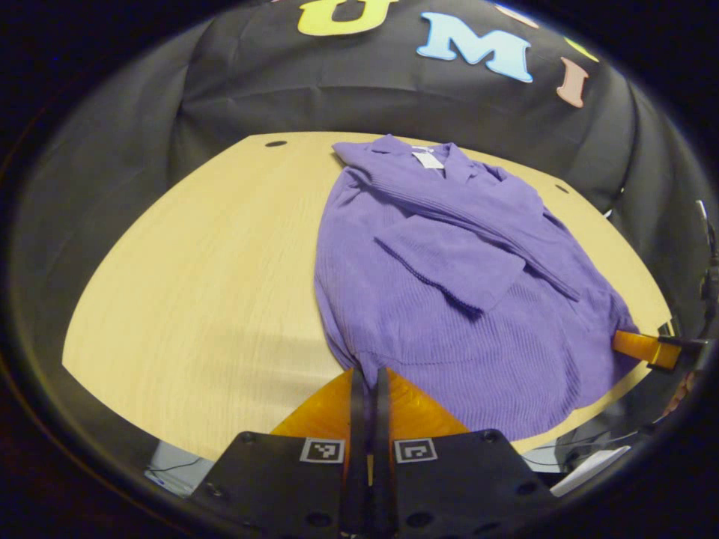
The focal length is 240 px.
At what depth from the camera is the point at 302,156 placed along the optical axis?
1.553ft

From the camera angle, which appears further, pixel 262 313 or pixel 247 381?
pixel 262 313

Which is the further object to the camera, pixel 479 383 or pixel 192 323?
pixel 192 323

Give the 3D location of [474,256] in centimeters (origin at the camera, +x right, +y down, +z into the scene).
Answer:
(12.1, -1.6, 23.2)

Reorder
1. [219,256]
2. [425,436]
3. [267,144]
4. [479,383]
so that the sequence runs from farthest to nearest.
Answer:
[267,144]
[219,256]
[479,383]
[425,436]

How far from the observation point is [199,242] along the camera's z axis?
0.25 meters

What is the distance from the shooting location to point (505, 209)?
0.31 metres

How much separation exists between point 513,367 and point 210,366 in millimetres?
239

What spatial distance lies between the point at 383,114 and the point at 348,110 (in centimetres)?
11.7

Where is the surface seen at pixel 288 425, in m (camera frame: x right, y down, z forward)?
(-0.032, 0.076, 0.079)

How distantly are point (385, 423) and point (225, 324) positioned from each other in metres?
0.16

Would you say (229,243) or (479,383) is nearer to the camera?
(479,383)

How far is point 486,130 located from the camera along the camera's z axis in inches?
24.06

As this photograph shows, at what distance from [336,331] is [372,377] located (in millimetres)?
54

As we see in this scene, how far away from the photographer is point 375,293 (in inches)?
8.07

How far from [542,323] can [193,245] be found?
0.40m

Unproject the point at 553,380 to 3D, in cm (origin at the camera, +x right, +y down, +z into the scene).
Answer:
(16.4, 10.7, 13.1)

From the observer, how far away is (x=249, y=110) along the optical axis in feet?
2.15

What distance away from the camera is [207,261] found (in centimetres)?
22.7

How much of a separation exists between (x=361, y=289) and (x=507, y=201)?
1.058 feet

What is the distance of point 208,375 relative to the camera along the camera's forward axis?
0.14 m

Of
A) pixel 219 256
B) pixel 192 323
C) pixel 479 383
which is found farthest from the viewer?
pixel 219 256

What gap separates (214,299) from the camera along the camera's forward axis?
193 millimetres
